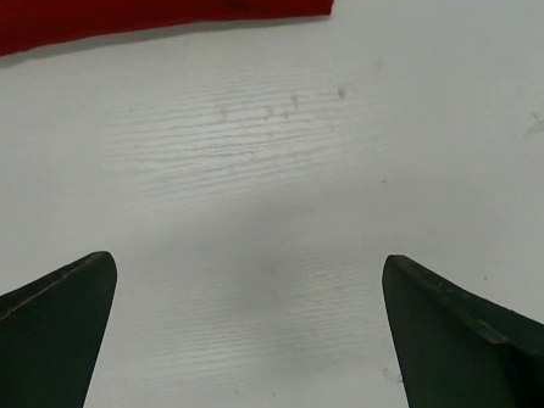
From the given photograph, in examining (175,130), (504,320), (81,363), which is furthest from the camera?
(175,130)

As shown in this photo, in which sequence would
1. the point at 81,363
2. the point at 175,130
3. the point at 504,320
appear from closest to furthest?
the point at 504,320
the point at 81,363
the point at 175,130

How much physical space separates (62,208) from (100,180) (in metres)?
0.03

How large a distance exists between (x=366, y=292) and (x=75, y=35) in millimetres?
245

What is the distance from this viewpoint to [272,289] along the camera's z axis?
0.31 m

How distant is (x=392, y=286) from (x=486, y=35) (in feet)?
0.77

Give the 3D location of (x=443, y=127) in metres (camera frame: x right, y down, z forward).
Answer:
(0.110, -0.049, 0.307)

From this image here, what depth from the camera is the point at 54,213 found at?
30.5 centimetres

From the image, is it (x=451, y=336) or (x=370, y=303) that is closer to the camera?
(x=451, y=336)

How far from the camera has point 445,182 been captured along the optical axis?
12.13 inches

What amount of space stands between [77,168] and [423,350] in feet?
0.84

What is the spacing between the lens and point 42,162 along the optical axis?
0.998ft

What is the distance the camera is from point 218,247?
0.31m

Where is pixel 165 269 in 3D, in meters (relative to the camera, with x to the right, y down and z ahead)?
(-0.069, 0.043, 0.308)

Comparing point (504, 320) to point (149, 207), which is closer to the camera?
point (504, 320)

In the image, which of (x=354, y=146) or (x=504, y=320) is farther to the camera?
(x=354, y=146)

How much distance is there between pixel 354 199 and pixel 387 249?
0.04 metres

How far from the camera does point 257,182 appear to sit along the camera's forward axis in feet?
1.00

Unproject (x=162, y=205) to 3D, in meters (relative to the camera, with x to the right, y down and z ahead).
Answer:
(-0.070, 0.001, 0.306)

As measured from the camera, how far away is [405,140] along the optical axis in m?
0.31

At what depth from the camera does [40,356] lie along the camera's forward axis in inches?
3.99

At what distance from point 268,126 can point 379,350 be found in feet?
0.54

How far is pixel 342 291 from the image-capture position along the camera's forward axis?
1.017 feet
